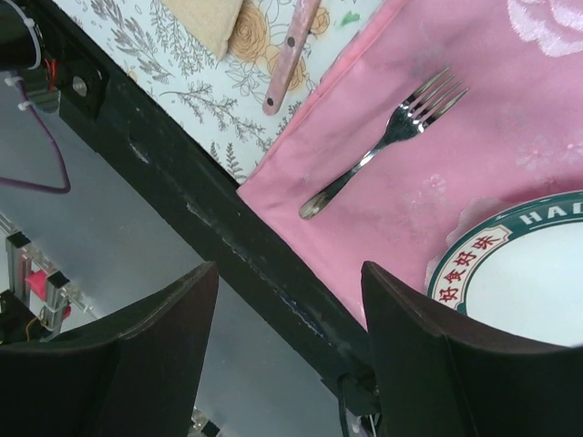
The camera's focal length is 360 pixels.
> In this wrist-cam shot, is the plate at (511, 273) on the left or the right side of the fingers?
Right
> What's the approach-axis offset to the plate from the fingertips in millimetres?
48 mm
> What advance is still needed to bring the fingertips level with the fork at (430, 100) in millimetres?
115 mm
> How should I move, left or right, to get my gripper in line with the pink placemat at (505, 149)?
Right
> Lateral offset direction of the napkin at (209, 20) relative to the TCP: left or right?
Left
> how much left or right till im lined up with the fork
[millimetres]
Right by 85 mm
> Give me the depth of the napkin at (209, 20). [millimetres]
267 mm
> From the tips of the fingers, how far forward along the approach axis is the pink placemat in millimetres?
86 mm
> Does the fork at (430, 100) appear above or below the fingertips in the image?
Above
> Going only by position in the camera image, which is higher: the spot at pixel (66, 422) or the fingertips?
The fingertips
